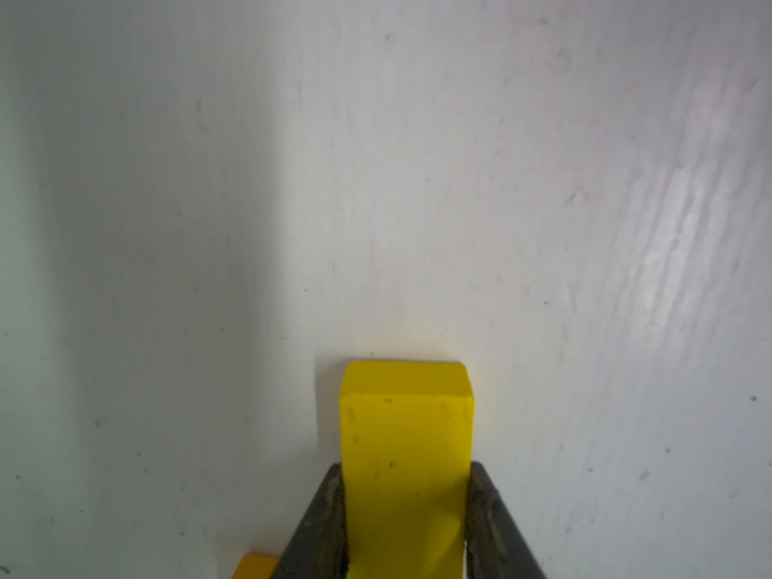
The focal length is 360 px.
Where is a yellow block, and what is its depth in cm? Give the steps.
Location: (405, 403)
Opposite edges: (344, 481), (467, 481)
Apparent size = 467 - 344 = 123 px
Physical size ≈ 2.9 cm
Depth = focal length · physical size / apparent size = 360 · 2.9 / 123 = 8.5 cm
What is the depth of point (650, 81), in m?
0.069
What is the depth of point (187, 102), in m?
0.081
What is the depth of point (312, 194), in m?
0.083
